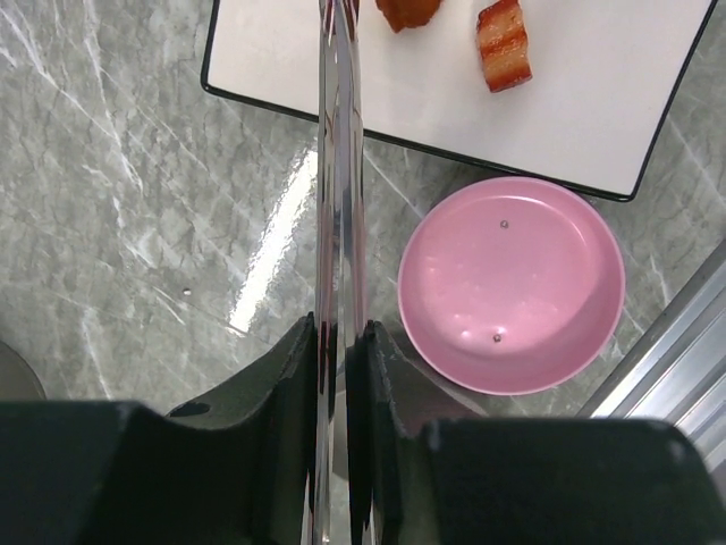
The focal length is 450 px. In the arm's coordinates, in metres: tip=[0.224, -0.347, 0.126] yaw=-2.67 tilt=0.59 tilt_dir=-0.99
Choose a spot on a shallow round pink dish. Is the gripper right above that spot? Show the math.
Shallow round pink dish: pixel (513, 271)
Spot straight below the gripper: (367, 249)
Error right in the picture ≈ 0.082 m
Error up in the picture ≈ -0.008 m
Picture right, in the arm's axes = (cos(yaw), sin(yaw)) = (cos(-2.67), sin(-2.67)) = (-0.891, -0.454)
Picture up, in the arm's axes = (-sin(yaw), cos(yaw)) = (0.454, -0.891)
Move = error right × picture right + error up × picture up = 0.082 × (-0.891, -0.454) + (-0.008) × (0.454, -0.891) = (-0.077, -0.030) m
Goal = tip + move = (0.224, -0.347) + (-0.077, -0.030) = (0.147, -0.377) m
Length of the move = √((-0.077)² + (-0.030)²) = 0.083 m
Lined up (within 0.02 m)? 0.083 ≥ 0.02, so no
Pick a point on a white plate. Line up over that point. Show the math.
White plate: pixel (579, 127)
Spot straight below the gripper: (367, 249)
Error right in the picture ≈ 0.101 m
Error up in the picture ≈ 0.068 m
Picture right, in the arm's axes = (cos(yaw), sin(yaw)) = (cos(-2.67), sin(-2.67)) = (-0.891, -0.454)
Picture up, in the arm's axes = (-sin(yaw), cos(yaw)) = (0.454, -0.891)
Move = error right × picture right + error up × picture up = 0.101 × (-0.891, -0.454) + 0.068 × (0.454, -0.891) = (-0.059, -0.106) m
Goal = tip + move = (0.224, -0.347) + (-0.059, -0.106) = (0.165, -0.453) m
Length of the move = √((-0.059)² + (-0.106)²) = 0.121 m
Lined up to begin with (within 0.02 m)? 0.121 ≥ 0.02, so no
